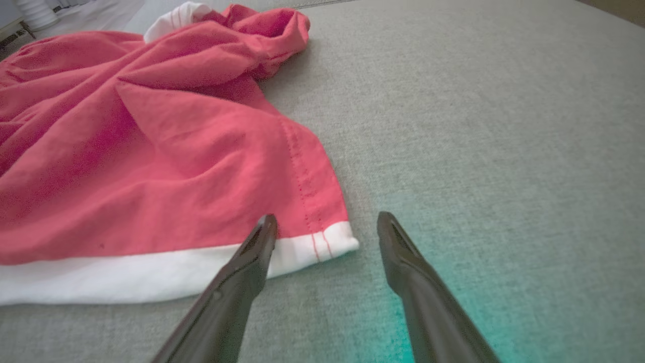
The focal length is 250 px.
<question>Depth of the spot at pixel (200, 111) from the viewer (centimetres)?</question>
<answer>Approximately 11.9 cm</answer>
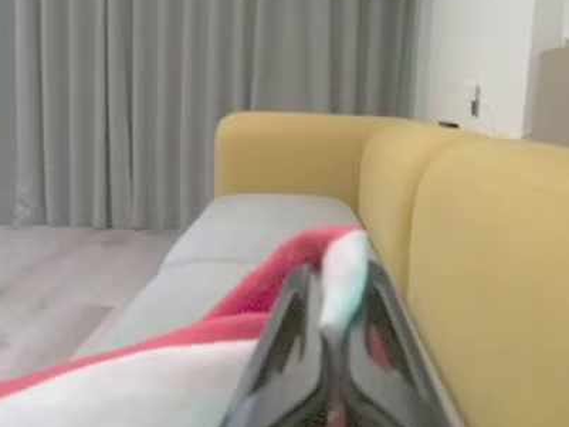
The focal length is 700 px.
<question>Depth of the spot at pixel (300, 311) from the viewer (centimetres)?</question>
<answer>Approximately 9.4 cm</answer>
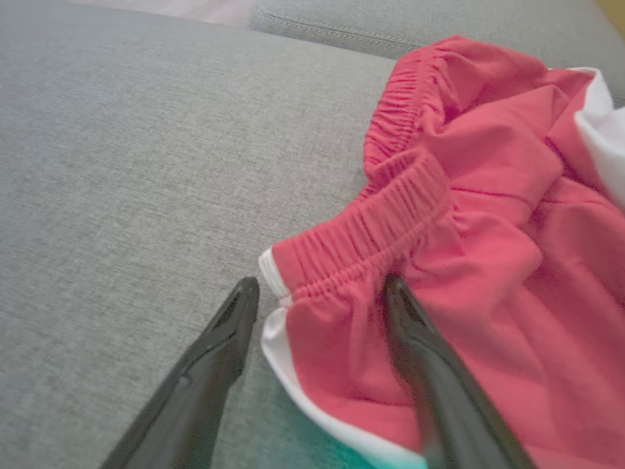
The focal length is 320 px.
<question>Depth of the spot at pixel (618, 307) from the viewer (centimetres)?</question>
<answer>Approximately 10.6 cm</answer>
